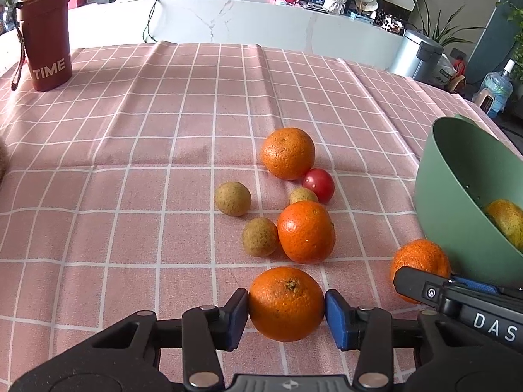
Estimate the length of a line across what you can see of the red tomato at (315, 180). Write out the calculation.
True span ≈ 2.8 cm
Edge pixels: (307, 172), (332, 195)
Apparent span = √((332 − 307)² + (195 − 172)²) = 34 px
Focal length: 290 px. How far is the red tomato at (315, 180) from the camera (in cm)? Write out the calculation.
Depth = focal length × true span / apparent span = 290 × 2.8 / 34 = 23.9 cm
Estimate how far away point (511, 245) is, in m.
0.15
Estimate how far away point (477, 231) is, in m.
0.17
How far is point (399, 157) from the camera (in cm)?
32.2
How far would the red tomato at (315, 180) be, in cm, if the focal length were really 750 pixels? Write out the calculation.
Depth = focal length × true span / apparent span = 750 × 2.8 / 34 = 61.8 cm
